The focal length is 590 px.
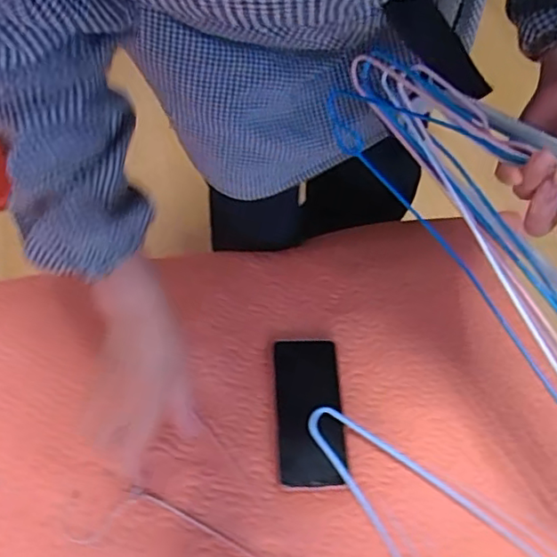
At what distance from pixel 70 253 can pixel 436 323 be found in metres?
0.452

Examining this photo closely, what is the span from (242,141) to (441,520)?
431mm

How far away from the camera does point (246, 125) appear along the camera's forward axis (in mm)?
607

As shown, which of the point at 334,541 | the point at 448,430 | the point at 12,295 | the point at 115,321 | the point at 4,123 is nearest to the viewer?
the point at 4,123

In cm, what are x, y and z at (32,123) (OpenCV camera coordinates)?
(-16.2, -10.2, 38.5)

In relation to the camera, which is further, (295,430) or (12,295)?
(12,295)

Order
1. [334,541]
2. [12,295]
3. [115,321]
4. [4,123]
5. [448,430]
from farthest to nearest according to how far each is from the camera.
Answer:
[12,295]
[448,430]
[334,541]
[115,321]
[4,123]

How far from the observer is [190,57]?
1.807 feet

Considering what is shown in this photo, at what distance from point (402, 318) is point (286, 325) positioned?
0.141 m

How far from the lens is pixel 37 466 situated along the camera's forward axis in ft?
1.918

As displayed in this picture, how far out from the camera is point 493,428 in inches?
24.40

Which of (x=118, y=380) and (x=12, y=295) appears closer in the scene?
(x=118, y=380)

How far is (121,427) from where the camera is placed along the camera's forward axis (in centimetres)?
44.6

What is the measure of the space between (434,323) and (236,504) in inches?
12.28

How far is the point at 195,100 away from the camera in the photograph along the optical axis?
58.0 centimetres

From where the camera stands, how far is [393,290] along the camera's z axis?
2.387 ft

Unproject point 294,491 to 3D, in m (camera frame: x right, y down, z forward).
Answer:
(0.016, 0.213, 0.585)

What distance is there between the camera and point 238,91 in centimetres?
57.9

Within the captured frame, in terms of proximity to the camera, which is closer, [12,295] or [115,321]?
[115,321]

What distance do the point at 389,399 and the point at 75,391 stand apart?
13.34 inches

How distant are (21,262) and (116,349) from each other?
968 millimetres

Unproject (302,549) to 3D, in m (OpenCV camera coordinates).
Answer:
(0.022, 0.255, 0.551)

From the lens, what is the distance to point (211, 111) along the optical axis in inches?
23.23
